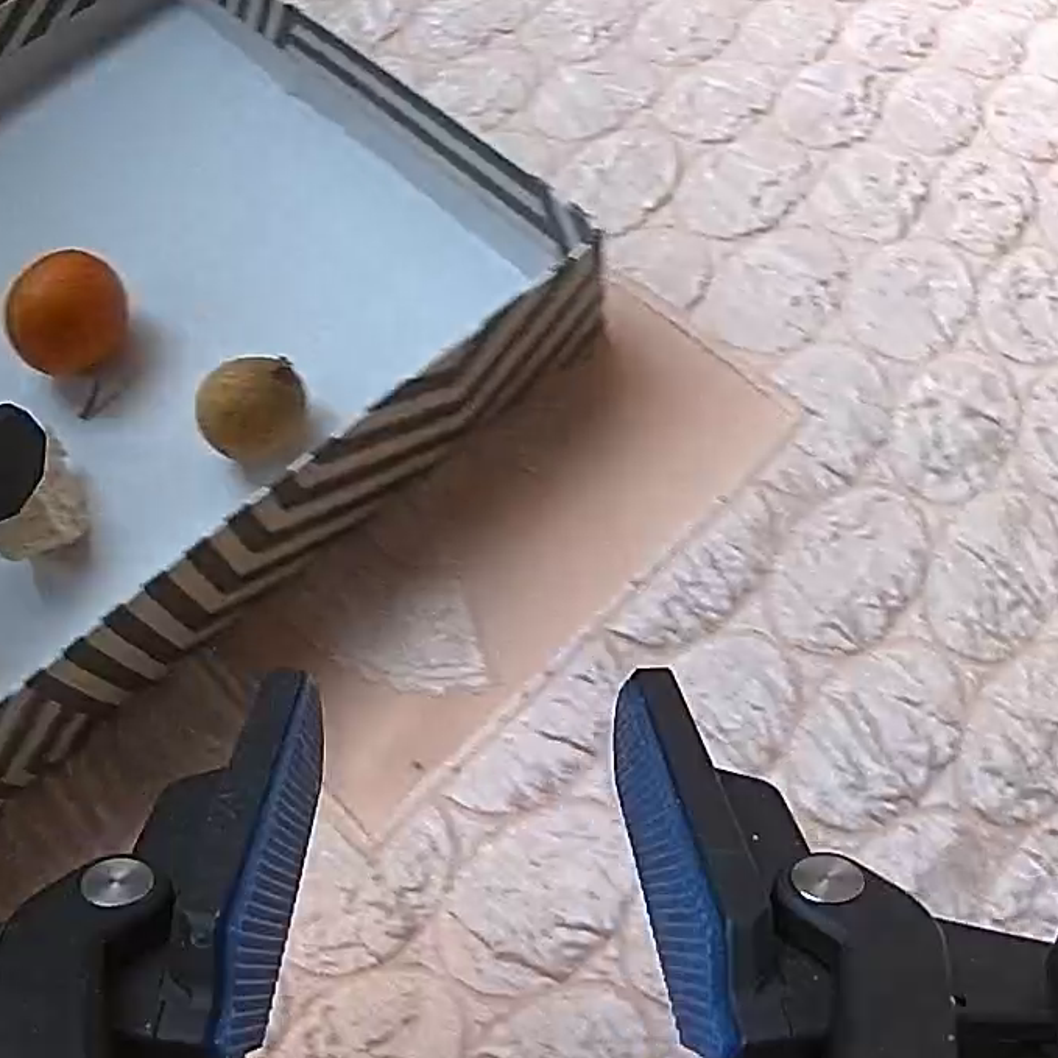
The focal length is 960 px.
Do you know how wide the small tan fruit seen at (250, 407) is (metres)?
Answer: 0.025 meters
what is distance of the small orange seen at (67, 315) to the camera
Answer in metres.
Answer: 0.219 meters
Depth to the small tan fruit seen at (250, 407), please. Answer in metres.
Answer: 0.205 meters
